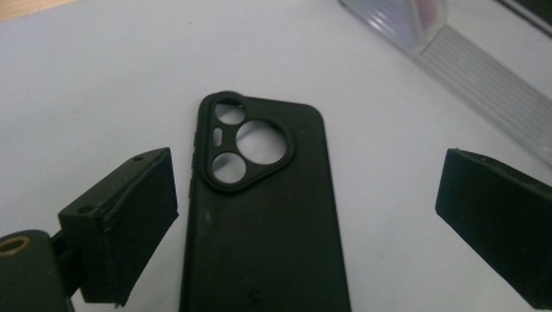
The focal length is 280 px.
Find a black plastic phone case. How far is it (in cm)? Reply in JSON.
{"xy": [264, 265], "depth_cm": 13.0}
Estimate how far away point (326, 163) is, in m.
0.167
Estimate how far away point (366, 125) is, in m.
0.201
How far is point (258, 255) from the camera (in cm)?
13.2
